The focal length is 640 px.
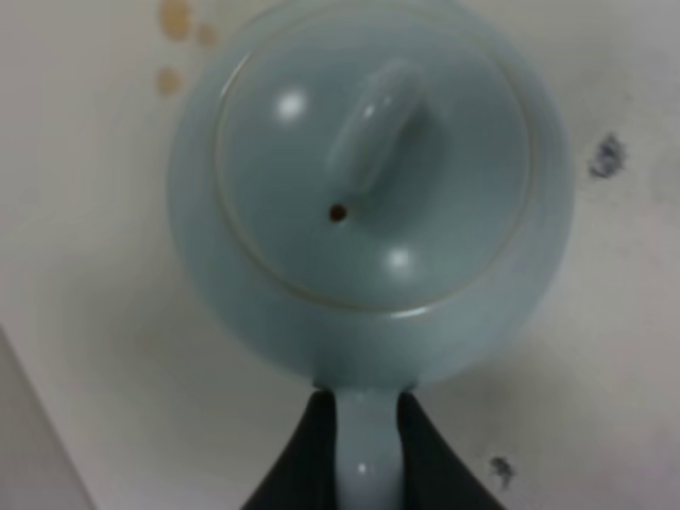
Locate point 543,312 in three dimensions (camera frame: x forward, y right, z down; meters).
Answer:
(0.202, 0.062, 0.017)

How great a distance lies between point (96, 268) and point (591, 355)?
7.60 inches

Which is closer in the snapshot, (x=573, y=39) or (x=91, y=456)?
(x=573, y=39)

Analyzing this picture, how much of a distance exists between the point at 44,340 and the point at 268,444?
0.12m

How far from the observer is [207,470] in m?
0.27

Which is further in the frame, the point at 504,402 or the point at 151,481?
the point at 151,481

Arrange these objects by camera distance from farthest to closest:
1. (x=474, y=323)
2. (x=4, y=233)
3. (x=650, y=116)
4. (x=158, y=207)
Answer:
(x=4, y=233) > (x=158, y=207) > (x=474, y=323) > (x=650, y=116)

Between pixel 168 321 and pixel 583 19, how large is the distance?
18.4 centimetres

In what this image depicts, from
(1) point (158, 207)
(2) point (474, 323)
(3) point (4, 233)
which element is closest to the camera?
(2) point (474, 323)

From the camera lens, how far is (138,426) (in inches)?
11.14

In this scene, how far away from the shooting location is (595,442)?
20.7cm

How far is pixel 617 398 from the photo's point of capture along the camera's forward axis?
200mm

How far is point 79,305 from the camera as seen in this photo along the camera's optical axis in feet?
0.91

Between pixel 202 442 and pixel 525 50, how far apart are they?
195 mm

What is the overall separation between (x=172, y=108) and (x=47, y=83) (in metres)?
0.06

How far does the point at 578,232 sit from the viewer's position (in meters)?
0.19

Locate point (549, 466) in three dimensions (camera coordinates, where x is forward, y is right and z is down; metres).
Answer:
(0.215, 0.068, 0.069)

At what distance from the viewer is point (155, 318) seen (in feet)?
0.86

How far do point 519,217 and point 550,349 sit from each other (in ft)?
0.14

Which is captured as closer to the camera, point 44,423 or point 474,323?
point 474,323

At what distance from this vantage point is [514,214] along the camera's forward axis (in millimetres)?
193

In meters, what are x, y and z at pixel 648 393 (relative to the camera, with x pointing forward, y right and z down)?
(0.197, 0.092, 0.041)

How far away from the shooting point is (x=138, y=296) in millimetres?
263
